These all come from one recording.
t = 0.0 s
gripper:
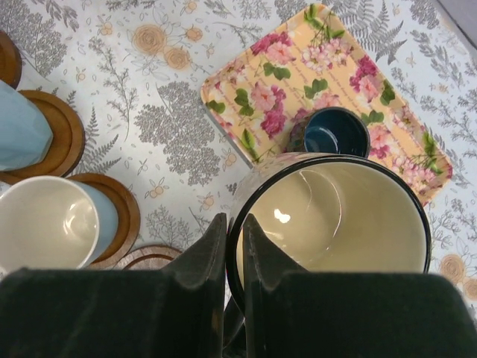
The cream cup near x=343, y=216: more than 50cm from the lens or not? no
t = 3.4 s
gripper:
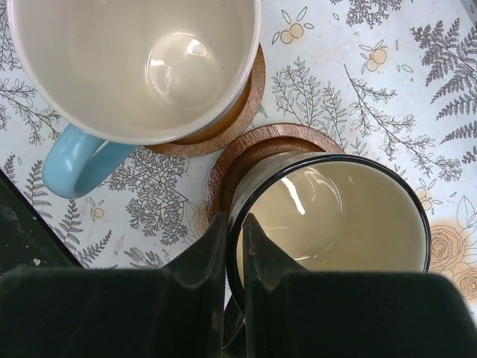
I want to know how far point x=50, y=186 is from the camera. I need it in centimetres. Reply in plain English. That's 11.4cm.
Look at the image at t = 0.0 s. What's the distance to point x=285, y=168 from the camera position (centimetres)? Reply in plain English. Maybe 12.0cm.
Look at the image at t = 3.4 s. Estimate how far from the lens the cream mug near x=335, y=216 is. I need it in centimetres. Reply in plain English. Its depth is about 19.8cm.
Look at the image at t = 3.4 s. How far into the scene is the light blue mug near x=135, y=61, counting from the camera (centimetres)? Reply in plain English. It's roughly 17.5cm from the lens.
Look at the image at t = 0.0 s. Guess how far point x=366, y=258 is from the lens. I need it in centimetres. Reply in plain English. Somewhere near 17.0cm.
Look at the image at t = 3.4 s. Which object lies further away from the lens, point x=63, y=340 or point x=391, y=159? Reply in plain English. My answer is point x=391, y=159.
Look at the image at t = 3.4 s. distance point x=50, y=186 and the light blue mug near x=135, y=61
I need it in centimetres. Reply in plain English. 9.7cm or so.
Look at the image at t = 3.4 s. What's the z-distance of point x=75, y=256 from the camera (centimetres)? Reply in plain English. Somewhere near 22.5cm.
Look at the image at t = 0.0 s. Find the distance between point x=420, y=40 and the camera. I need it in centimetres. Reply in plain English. The camera is 41.5cm from point x=420, y=40.
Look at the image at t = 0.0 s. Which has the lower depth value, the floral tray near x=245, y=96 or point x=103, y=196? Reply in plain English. Point x=103, y=196 is nearer the lens.
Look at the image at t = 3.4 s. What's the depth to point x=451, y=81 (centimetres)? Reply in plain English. Approximately 20.6cm.
